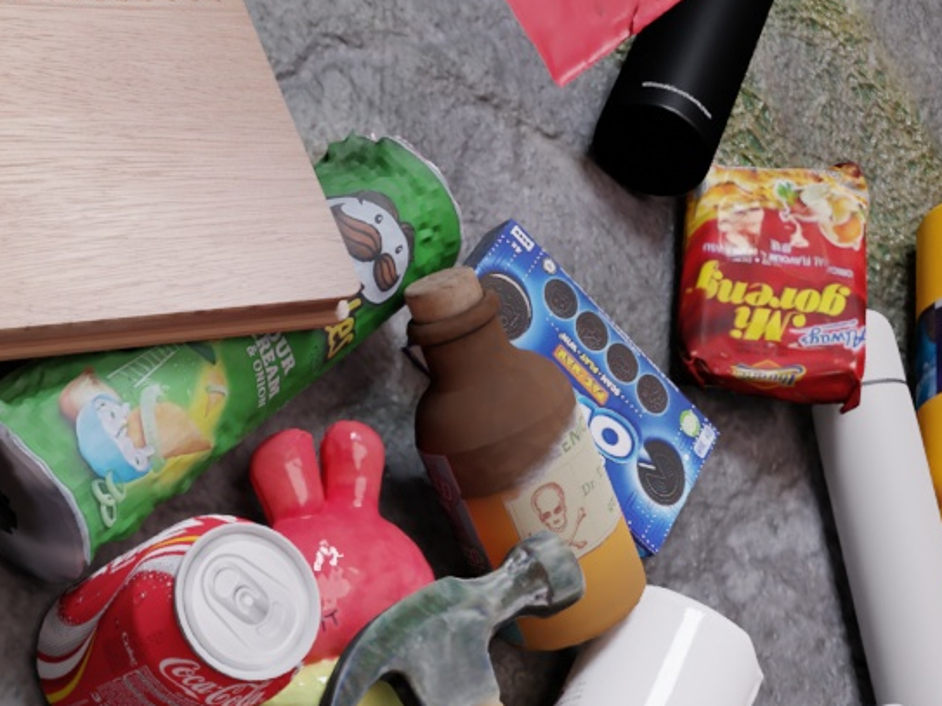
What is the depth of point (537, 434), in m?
0.613
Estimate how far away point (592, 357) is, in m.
0.718
